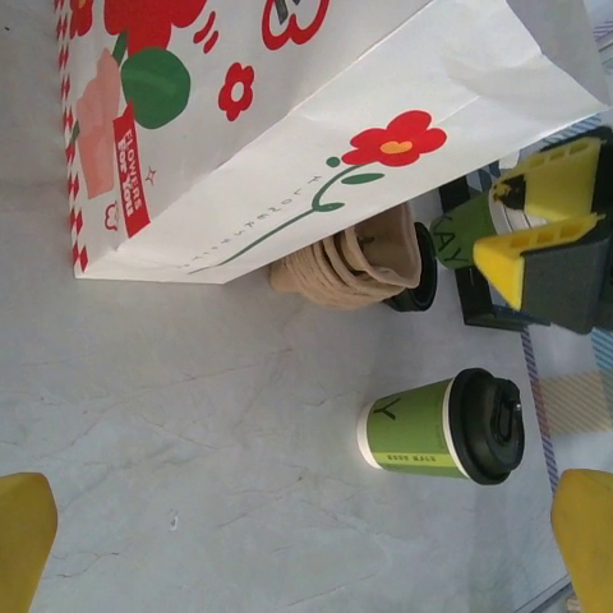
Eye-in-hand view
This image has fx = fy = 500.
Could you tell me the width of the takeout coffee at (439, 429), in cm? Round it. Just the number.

8

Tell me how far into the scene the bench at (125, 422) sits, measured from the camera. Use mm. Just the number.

304

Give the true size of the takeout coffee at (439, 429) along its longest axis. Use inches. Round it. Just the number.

5

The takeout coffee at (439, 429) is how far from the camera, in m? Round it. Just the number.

0.37

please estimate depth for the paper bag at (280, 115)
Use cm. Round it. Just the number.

17

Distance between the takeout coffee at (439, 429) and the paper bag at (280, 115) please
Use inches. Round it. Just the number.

11

